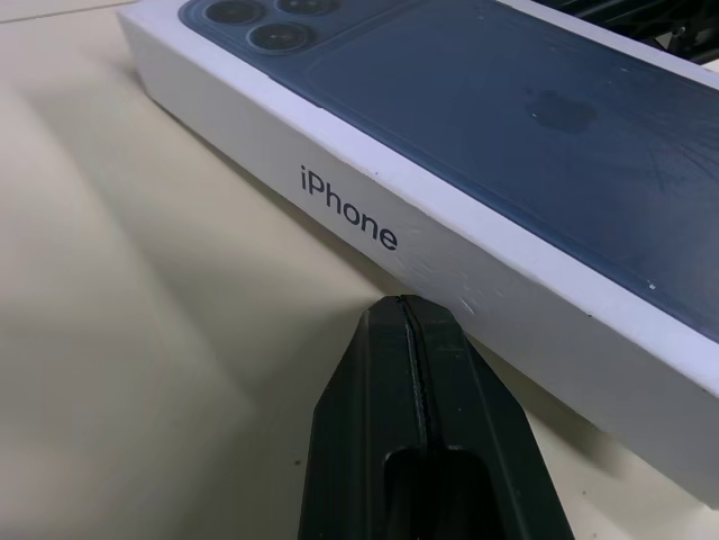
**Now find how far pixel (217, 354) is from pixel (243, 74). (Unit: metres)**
Close to 0.062 metres.

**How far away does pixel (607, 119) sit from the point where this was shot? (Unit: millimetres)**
The camera is 101 millimetres from pixel (607, 119).

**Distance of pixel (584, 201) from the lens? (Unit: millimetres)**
Approximately 83 millimetres.

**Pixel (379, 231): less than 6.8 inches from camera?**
yes

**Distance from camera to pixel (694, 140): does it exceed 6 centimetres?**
yes

